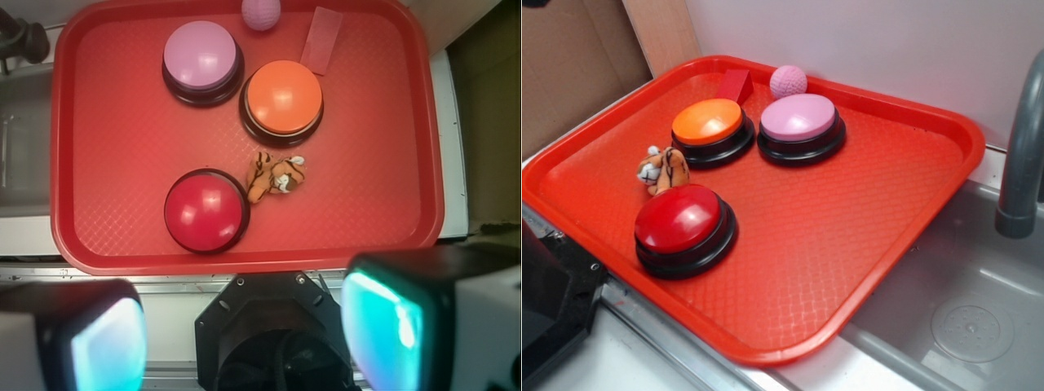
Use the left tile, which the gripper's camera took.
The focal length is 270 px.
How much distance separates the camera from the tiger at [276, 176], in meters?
0.249 meters.
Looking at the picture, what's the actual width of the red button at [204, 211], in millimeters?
81 millimeters.
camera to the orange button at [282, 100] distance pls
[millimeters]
252 millimeters.
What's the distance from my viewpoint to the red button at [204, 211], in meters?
0.243 meters.
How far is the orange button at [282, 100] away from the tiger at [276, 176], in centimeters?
7.3 centimeters.
